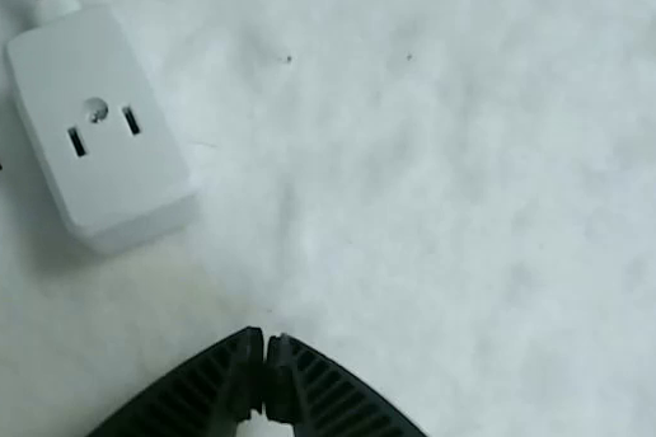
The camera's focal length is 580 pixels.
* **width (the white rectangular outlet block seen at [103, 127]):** 2.8 cm.
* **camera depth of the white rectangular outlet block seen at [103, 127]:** 12.5 cm.
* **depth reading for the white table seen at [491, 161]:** 14.7 cm.
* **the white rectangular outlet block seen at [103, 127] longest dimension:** 5.3 cm.
